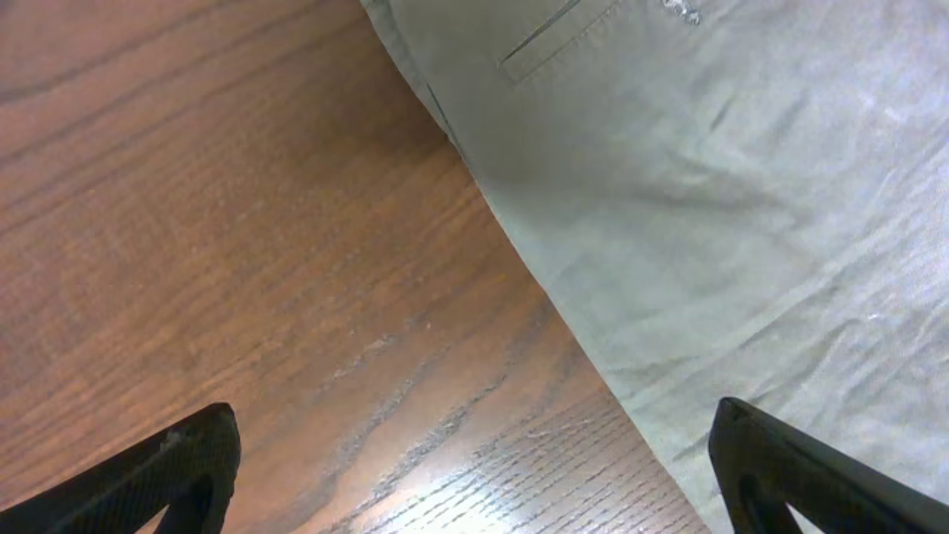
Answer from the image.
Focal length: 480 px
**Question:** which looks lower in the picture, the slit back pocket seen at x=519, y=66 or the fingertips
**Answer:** the fingertips

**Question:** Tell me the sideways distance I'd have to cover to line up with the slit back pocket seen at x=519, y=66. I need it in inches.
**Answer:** right: 0.7 inches

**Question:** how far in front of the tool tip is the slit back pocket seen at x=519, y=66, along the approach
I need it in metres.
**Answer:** 0.135 metres

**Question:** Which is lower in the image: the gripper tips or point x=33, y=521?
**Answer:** point x=33, y=521

